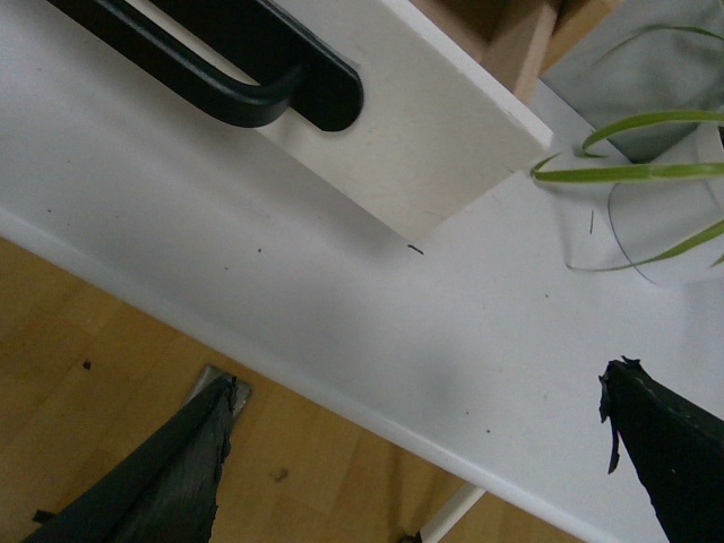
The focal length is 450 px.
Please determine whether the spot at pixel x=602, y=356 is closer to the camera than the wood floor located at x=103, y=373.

yes

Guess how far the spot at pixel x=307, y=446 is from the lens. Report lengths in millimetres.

roughly 1060 mm

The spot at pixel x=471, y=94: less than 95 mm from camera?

no

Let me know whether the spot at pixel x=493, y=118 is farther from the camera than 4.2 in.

yes

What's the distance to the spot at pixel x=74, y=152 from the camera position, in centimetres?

roughly 26.5 cm

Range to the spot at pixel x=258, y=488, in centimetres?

roughly 98.6 cm

